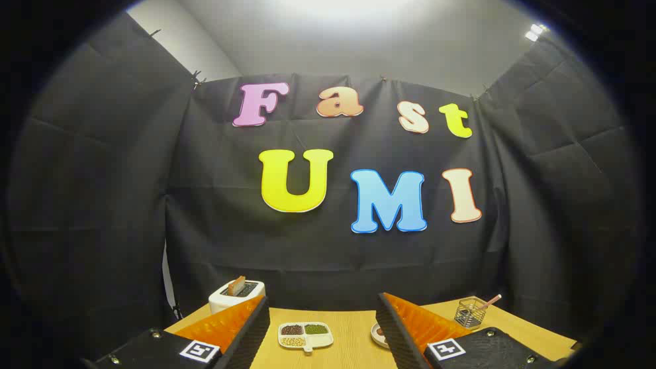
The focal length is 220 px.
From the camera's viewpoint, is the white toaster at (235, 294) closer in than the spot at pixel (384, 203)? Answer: yes
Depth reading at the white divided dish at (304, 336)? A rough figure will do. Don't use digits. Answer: forty-seven centimetres
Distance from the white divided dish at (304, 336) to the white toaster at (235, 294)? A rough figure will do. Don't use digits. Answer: twenty-four centimetres
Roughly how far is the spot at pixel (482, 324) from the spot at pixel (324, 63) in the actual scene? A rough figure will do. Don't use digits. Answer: two hundred twenty-four centimetres
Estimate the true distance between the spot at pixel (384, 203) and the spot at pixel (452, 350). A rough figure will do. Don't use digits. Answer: eighty-six centimetres
